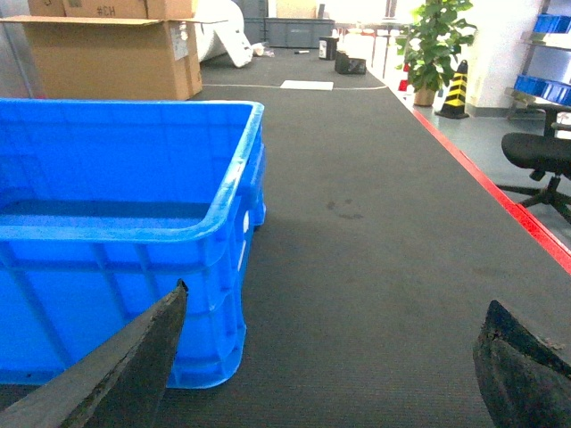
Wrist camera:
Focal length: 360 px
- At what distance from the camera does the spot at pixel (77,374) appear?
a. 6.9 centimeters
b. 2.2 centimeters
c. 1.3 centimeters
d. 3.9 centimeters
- a. 6.9 centimeters
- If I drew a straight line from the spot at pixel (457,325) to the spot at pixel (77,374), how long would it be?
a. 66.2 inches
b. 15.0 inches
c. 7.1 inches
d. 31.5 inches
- b. 15.0 inches
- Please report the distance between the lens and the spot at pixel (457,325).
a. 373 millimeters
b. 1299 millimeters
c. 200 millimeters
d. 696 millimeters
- a. 373 millimeters
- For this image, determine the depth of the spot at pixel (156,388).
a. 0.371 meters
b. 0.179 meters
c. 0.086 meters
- c. 0.086 meters
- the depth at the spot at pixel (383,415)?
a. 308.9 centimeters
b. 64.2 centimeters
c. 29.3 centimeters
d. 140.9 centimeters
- c. 29.3 centimeters
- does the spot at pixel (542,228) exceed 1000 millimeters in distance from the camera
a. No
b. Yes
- a. No
